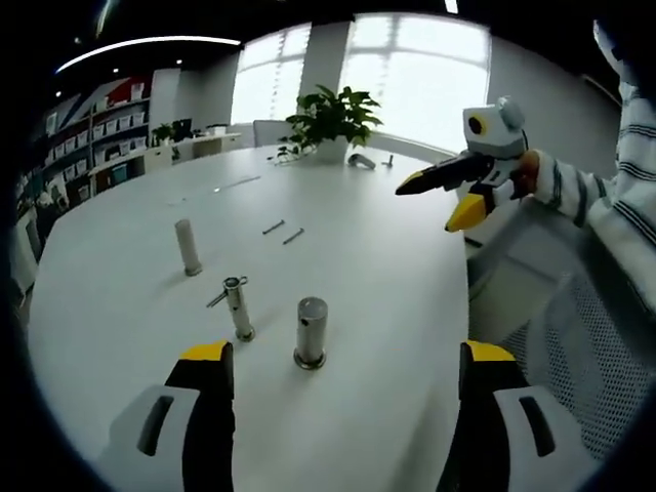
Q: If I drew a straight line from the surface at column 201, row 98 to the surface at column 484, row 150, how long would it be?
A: 586.0 centimetres
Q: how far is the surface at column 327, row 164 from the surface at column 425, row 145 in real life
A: 181.5 centimetres
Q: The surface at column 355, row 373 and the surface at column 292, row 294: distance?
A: 10.7 centimetres
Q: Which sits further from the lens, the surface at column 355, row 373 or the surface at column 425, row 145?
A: The surface at column 425, row 145
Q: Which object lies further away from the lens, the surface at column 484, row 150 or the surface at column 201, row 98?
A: The surface at column 201, row 98
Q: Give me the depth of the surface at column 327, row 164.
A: 85.2 centimetres
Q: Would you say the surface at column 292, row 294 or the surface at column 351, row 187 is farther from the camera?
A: The surface at column 351, row 187
